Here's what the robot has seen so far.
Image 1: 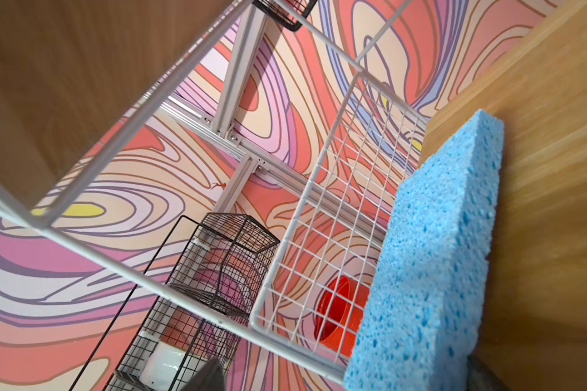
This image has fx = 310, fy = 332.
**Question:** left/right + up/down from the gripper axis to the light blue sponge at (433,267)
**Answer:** About 4.0 centimetres to the right and 1.0 centimetres up.

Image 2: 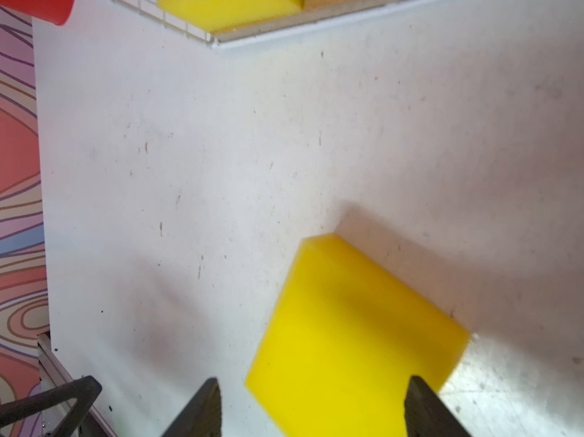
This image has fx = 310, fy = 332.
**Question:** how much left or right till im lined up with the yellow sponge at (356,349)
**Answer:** Close to 1.9 centimetres to the right.

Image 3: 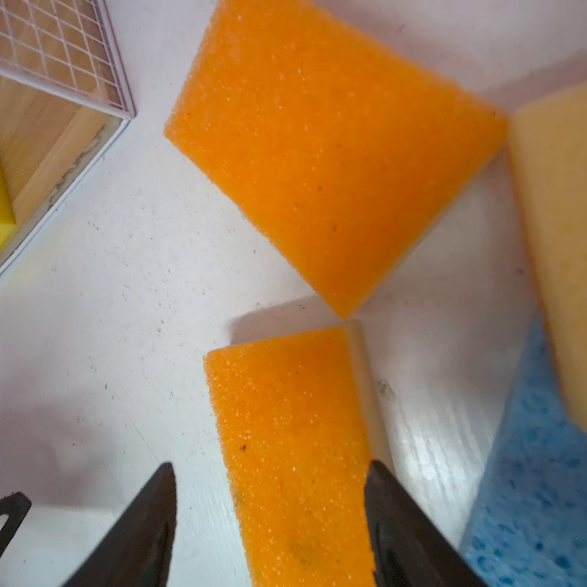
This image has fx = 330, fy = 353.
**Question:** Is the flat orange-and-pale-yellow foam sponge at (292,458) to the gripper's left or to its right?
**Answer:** Right, no doubt.

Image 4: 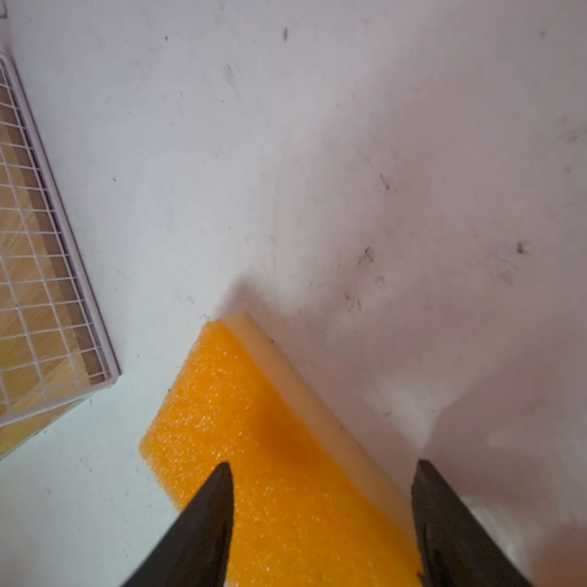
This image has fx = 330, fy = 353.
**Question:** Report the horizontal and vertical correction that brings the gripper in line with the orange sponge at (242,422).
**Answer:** Jog 2.3 centimetres to the left and 0.4 centimetres up.

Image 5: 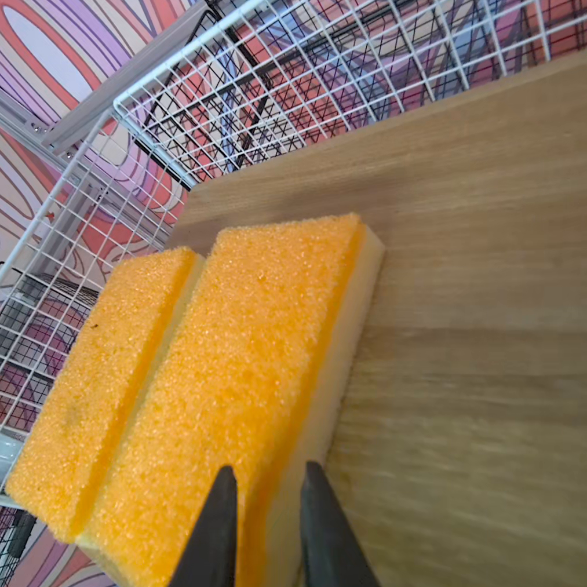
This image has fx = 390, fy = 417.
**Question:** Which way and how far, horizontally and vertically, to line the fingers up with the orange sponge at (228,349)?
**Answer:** Needs 1.0 centimetres to the left and 0.4 centimetres up to point at the orange sponge at (228,349).

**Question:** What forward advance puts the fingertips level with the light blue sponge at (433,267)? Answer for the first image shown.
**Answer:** Estimated 3.5 centimetres.

